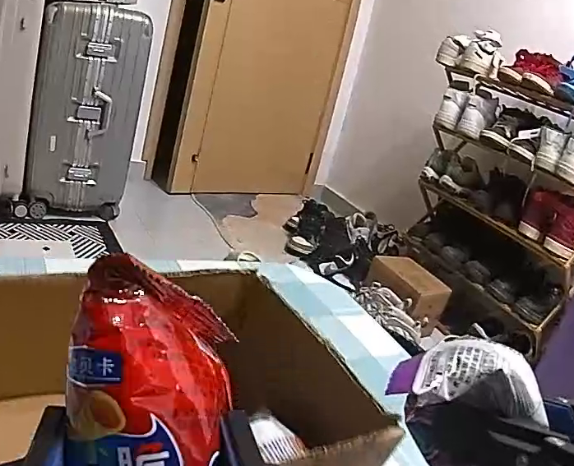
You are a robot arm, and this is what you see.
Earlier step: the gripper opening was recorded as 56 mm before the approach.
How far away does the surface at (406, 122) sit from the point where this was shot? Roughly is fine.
Roughly 10 ft.

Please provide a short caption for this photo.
Packaged goods at a table near a shoe rack

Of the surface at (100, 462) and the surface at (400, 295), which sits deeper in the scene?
The surface at (400, 295).

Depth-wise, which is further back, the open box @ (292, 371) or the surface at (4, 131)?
The surface at (4, 131).

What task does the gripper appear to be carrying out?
It appears to be moving a red snack package into or out of a cardboard box.

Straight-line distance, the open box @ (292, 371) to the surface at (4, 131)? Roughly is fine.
Roughly 6 ft.

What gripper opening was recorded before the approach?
56 mm

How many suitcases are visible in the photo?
One suitcase

